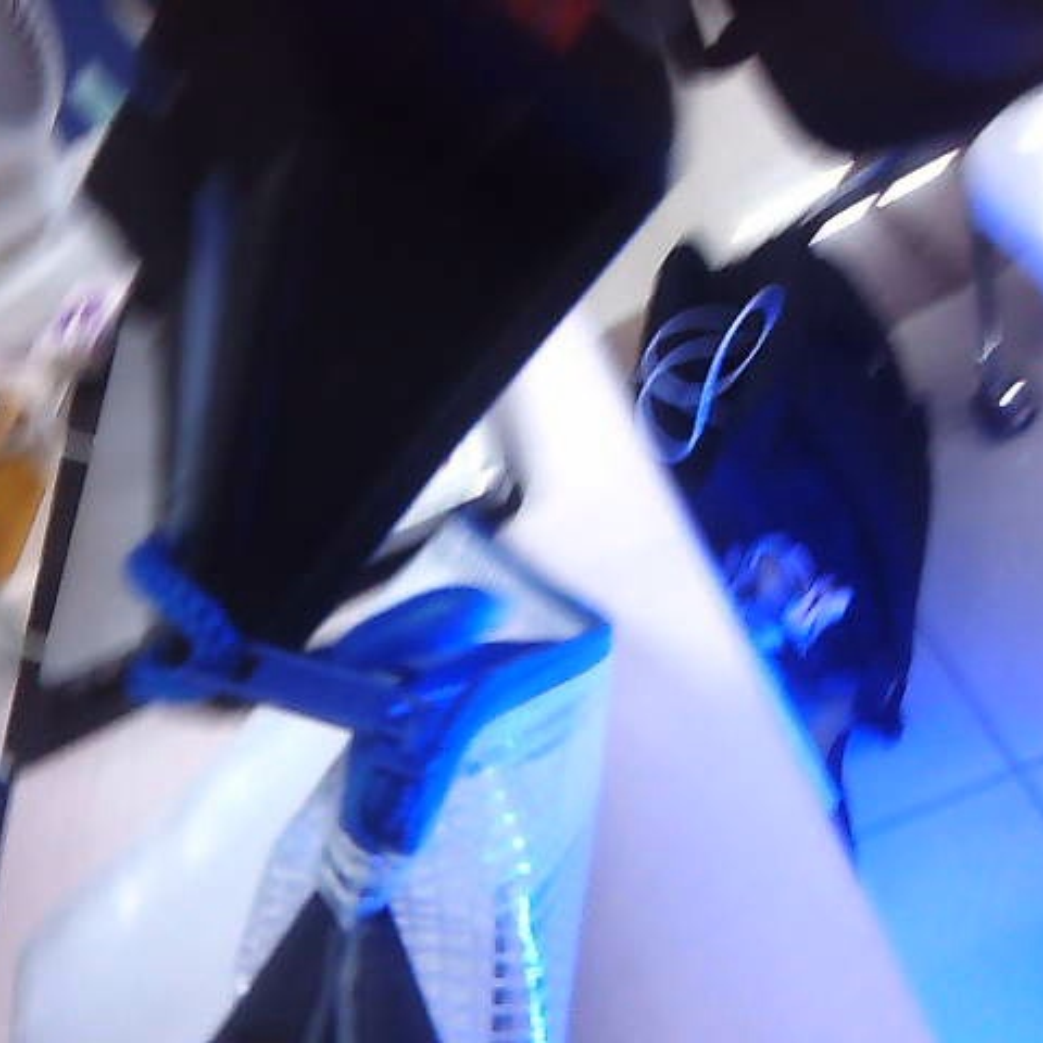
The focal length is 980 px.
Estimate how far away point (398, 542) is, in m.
0.394
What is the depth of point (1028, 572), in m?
1.053
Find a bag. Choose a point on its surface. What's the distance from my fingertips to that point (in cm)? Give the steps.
Where the fingertips would meet: at (347, 919), depth: about 9.5 cm
Bag: at (770, 379), depth: about 88.4 cm
Forward = object depth - fingertip depth = 88.4 - 9.5 = 78.9 cm
Right of the fingertips: about 30.1 cm
Down from the fingertips: about -16.8 cm
Straight-line distance = sqrt(forward^2 + right^2 + down^2) = sqrt(78.9^2 + 30.1^2 + (-16.8)^2) = 86.1 cm
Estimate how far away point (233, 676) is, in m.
0.108
